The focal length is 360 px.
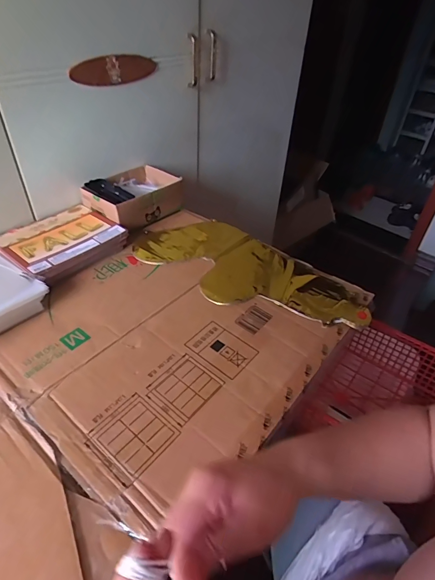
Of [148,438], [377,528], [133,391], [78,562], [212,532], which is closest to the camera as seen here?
[212,532]

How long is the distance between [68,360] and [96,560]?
24.2 cm

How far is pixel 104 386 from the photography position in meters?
0.464

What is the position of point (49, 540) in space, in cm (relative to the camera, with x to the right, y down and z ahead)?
(-15.8, 23.5, 33.6)

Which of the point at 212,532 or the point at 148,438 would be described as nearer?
the point at 212,532

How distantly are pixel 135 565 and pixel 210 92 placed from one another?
3.356 ft

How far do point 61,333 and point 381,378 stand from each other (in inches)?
33.87

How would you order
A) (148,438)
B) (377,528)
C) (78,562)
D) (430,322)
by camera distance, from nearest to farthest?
(78,562) < (148,438) < (377,528) < (430,322)

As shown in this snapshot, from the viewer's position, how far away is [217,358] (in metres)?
0.513

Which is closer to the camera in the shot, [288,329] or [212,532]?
[212,532]

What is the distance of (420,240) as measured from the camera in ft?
8.187

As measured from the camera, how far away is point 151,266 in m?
0.669

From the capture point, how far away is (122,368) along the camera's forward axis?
484 mm

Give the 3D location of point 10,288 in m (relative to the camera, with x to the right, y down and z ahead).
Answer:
(-0.326, -0.002, 0.563)

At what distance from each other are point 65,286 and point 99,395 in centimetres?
22.9

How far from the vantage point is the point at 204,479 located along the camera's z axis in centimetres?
25.5

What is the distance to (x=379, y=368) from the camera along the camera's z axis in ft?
3.404

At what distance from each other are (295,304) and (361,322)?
11.0cm

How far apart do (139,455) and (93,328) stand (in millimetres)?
215

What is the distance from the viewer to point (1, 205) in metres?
0.667

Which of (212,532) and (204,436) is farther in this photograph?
(204,436)

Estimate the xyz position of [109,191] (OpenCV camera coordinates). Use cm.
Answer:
(-23.5, -21.5, 78.0)

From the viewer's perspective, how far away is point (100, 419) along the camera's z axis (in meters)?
0.432
